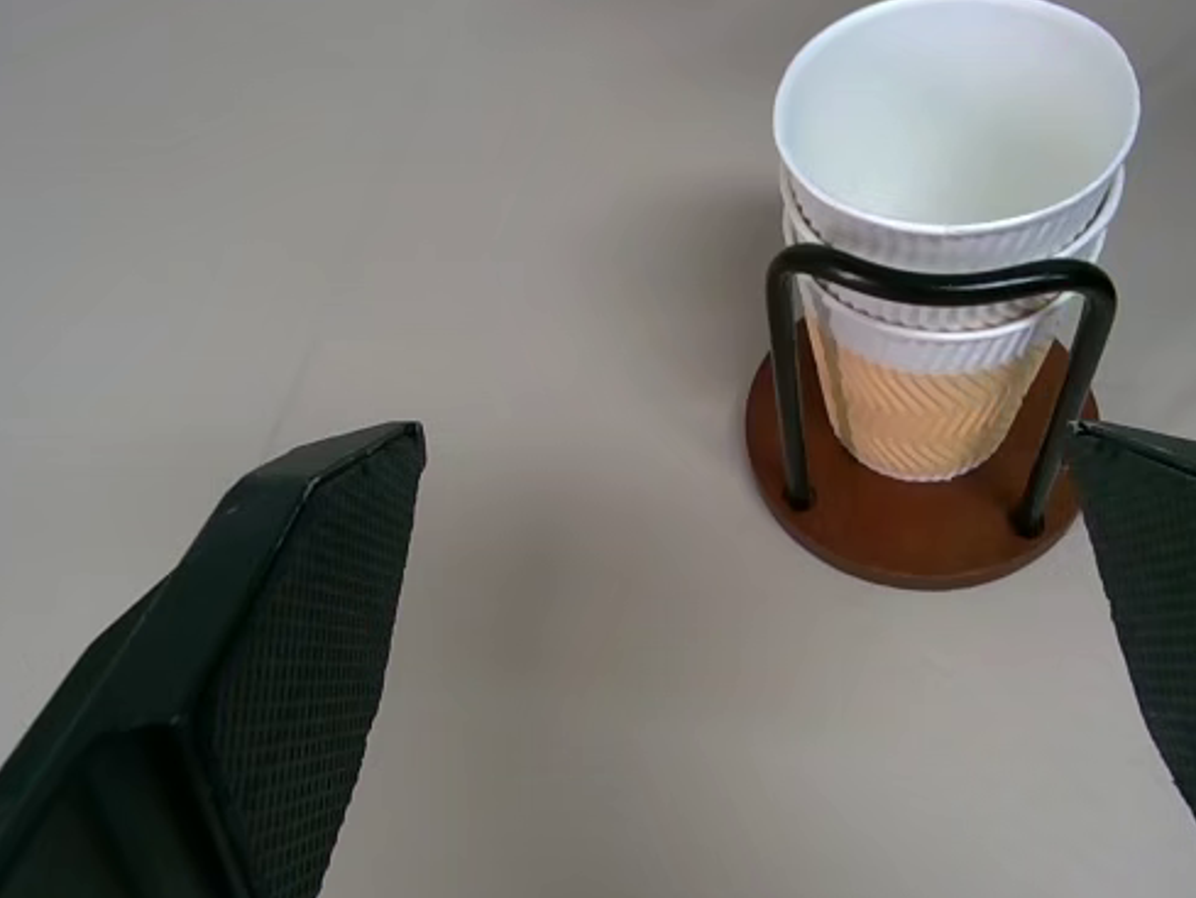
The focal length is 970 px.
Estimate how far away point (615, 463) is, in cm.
30.8
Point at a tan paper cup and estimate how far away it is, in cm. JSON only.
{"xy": [923, 402], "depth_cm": 23.0}
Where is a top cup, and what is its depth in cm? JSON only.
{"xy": [957, 123], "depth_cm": 23.6}
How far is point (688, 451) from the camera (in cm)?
30.7
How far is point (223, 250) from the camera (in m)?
0.401
